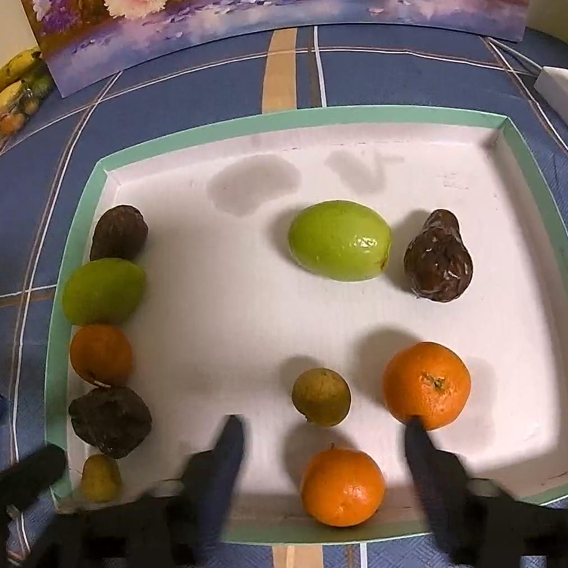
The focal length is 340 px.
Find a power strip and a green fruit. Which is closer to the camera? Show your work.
Power strip: at (561, 87), depth ≈ 19.5 cm
Green fruit: at (340, 241), depth ≈ 14.9 cm
Comparison: 14.9 < 19.5
Closer: green fruit
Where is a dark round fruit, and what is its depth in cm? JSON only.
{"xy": [121, 231], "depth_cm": 16.8}
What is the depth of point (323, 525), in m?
0.140
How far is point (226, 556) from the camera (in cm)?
14.7
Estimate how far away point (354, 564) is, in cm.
14.3
